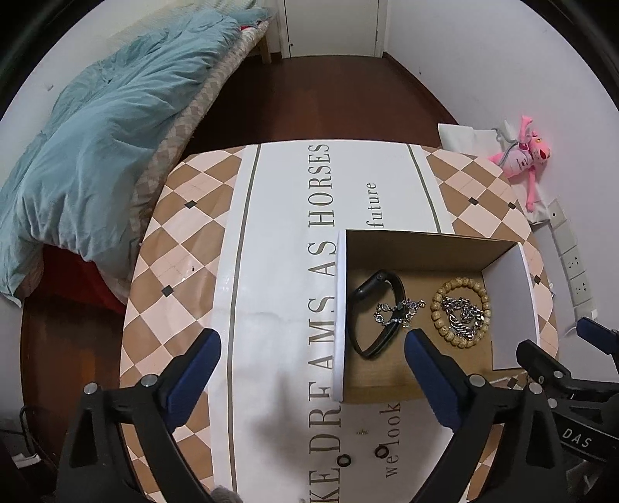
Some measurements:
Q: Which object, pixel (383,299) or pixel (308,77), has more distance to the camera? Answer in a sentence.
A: Pixel (308,77) lies farther out.
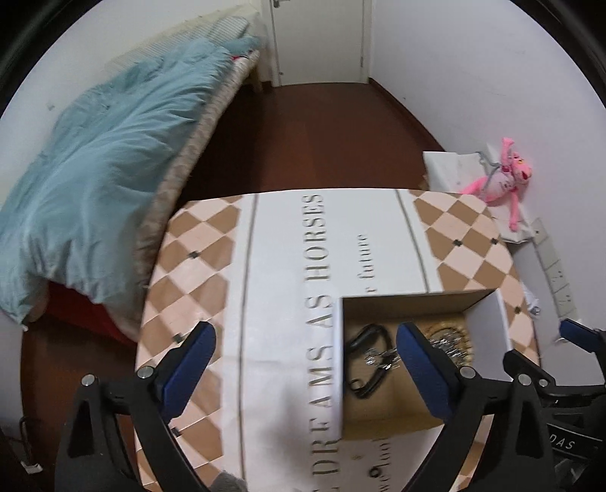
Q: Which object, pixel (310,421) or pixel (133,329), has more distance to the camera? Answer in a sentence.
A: Pixel (133,329) lies farther out.
